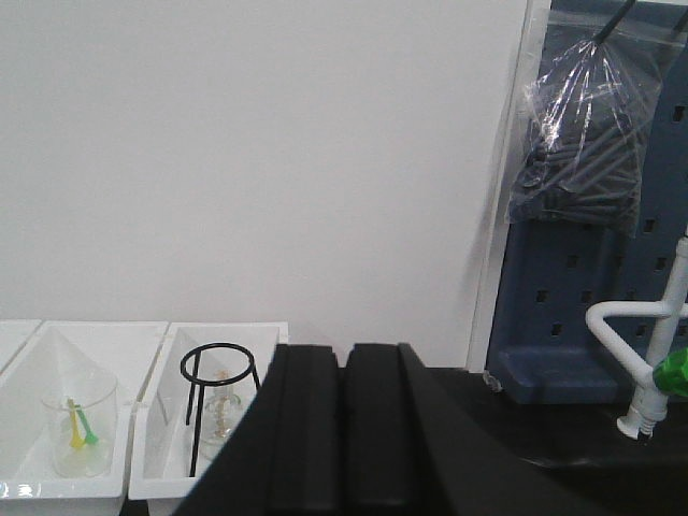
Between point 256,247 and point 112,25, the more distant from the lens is point 256,247.
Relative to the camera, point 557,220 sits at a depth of 27.3 inches.
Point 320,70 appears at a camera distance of 26.9 inches.
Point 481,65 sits 27.6 inches from the camera.
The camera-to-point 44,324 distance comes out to 27.2 inches.
